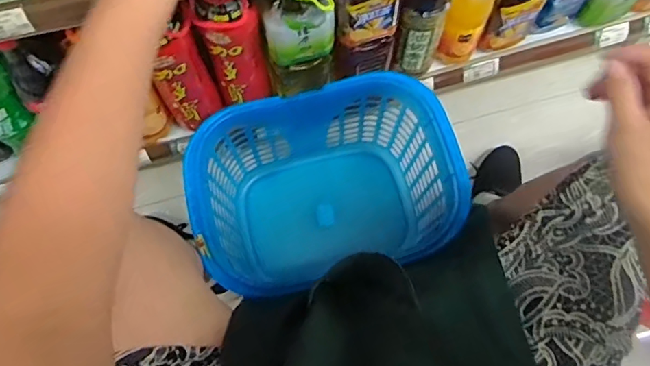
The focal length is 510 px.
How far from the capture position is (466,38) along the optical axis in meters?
0.866

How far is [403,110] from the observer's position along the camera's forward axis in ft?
2.861

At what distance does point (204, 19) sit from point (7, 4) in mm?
224

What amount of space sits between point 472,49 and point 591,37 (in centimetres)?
25.6

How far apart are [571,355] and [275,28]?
0.529m

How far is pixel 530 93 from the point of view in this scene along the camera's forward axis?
1109 mm

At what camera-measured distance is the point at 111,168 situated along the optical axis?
1.057ft

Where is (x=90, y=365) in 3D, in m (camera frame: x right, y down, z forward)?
(-0.136, 0.106, 0.297)

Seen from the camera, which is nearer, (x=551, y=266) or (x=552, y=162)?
(x=551, y=266)

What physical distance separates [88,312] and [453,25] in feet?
2.394

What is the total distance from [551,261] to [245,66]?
0.494 m

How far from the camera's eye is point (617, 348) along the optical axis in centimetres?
51.9

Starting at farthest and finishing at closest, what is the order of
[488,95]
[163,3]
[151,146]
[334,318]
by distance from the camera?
[488,95] > [151,146] > [334,318] > [163,3]

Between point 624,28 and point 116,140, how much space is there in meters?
0.976

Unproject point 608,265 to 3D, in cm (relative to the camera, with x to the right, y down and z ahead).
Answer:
(28.5, 8.3, 51.6)

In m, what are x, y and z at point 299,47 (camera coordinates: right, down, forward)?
(-0.037, -0.194, 0.736)

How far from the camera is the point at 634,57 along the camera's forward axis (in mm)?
397

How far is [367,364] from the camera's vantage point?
0.397 m

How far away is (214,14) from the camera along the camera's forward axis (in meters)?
0.667

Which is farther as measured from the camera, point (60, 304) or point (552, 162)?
point (552, 162)

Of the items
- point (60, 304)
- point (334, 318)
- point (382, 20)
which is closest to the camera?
point (60, 304)

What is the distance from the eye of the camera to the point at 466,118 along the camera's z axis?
1184 millimetres

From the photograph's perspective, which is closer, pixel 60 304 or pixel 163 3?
pixel 60 304
